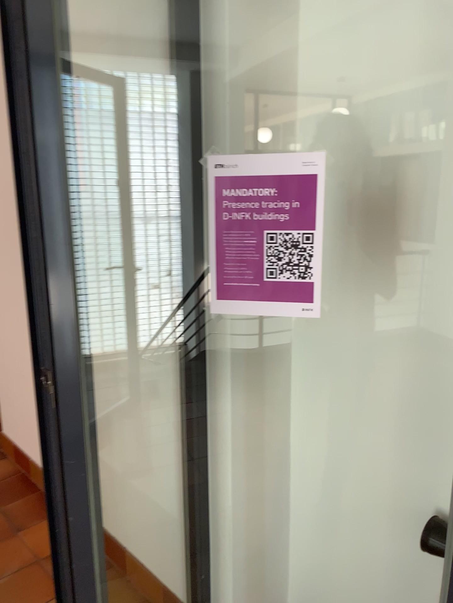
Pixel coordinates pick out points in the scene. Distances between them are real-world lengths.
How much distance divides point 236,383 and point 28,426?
6.41 feet

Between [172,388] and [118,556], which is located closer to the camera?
[172,388]

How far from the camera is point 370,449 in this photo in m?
1.45

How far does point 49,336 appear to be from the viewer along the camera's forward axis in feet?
3.49

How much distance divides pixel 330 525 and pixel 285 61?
4.62 feet

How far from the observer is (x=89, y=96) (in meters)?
1.77

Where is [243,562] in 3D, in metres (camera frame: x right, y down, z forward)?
(0.06, 0.88, 1.65)

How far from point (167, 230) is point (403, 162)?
27.6 inches

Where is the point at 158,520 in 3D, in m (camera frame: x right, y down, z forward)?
(-0.25, 0.84, 1.86)

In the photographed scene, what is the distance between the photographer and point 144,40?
1.49m

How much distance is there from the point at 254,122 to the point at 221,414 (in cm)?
84

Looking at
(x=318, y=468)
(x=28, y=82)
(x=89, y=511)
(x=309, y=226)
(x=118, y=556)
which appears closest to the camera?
(x=309, y=226)

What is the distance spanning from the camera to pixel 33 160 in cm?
98

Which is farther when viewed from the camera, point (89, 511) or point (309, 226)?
point (89, 511)

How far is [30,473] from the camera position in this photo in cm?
277

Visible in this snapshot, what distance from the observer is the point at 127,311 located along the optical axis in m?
1.79

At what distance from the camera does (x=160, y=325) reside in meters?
1.65

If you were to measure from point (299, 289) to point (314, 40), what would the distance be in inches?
32.5

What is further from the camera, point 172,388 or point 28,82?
point 172,388

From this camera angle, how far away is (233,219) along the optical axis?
92 cm

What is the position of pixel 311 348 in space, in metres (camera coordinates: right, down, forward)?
(0.27, 0.17, 1.56)

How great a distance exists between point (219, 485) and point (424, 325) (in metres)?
0.76

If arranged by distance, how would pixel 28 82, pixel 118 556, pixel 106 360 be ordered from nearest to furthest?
pixel 28 82 → pixel 106 360 → pixel 118 556
